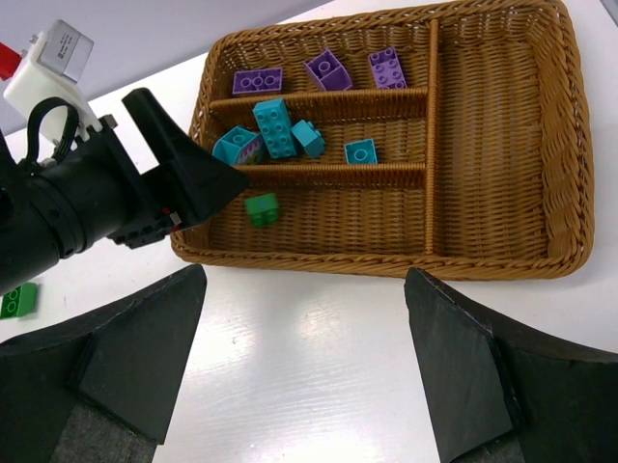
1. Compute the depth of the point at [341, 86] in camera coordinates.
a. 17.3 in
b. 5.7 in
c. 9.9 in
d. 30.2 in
a. 17.3 in
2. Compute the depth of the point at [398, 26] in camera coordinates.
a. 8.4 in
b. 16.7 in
b. 16.7 in
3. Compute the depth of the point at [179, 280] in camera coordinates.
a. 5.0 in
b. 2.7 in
a. 5.0 in
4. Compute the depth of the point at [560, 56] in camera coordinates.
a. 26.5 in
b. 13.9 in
b. 13.9 in
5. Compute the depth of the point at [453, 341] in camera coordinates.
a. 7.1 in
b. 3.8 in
b. 3.8 in
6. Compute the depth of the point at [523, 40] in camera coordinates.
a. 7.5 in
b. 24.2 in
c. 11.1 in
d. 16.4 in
d. 16.4 in
